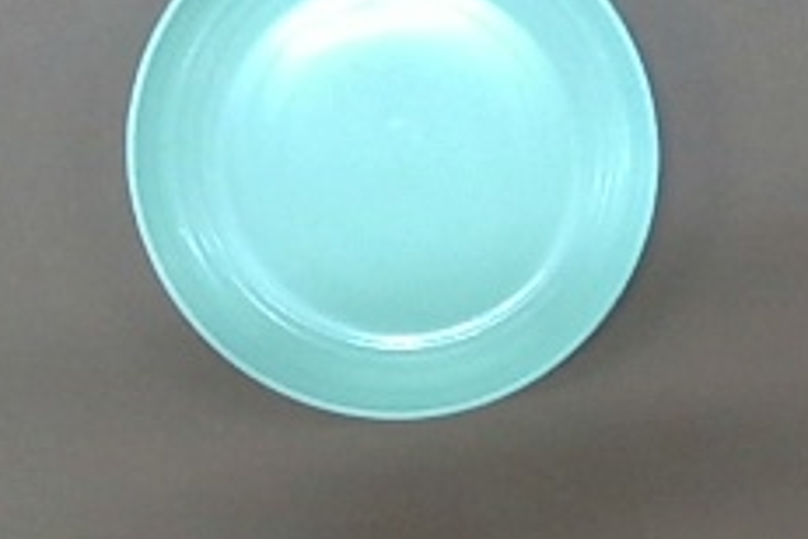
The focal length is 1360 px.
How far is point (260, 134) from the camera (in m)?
0.521
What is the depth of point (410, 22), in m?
0.513
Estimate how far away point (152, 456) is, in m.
0.552
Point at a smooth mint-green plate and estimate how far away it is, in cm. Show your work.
Location: (393, 103)
Edges: (131, 154), (655, 154)
Span in pixels = 655 − 131 = 524 px
True span ≈ 19.6 cm
Depth = focal length × true span ÷ span in pixels = 1360 × 19.6 ÷ 524 = 50.9 cm
